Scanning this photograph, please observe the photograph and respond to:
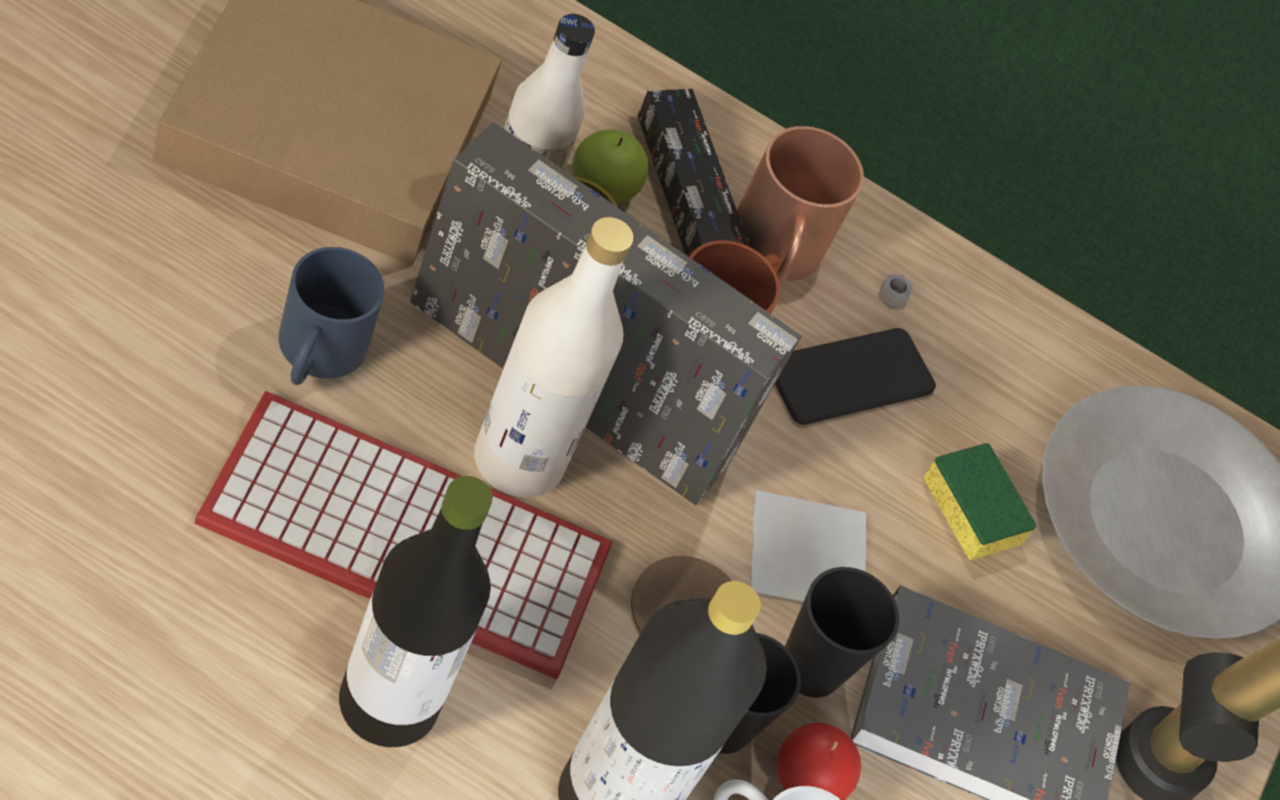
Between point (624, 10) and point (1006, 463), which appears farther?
point (624, 10)

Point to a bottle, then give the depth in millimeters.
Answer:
(672,701), 1441 millimeters

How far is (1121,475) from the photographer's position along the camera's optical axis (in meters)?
1.948

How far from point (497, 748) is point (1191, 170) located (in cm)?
179.2

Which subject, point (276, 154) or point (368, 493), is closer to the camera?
point (368, 493)

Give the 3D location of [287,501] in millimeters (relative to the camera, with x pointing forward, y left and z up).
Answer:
(1699, 271, -78)

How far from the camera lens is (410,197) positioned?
184.6 centimetres

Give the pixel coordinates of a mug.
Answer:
(333, 296)

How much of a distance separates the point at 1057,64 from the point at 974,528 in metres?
1.467

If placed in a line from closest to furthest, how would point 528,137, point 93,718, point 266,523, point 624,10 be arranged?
1. point 93,718
2. point 266,523
3. point 528,137
4. point 624,10

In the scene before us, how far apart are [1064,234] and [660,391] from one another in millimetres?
1359

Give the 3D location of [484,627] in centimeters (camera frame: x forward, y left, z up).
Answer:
(168.6, 11.8, -17.3)

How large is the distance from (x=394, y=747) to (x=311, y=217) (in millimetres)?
481

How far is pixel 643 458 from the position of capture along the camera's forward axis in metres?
1.813

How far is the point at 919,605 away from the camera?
178.8 cm

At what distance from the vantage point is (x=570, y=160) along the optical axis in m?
1.986

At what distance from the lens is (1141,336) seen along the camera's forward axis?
2.901 metres

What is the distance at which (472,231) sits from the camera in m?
1.744

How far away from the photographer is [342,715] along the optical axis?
5.353 ft
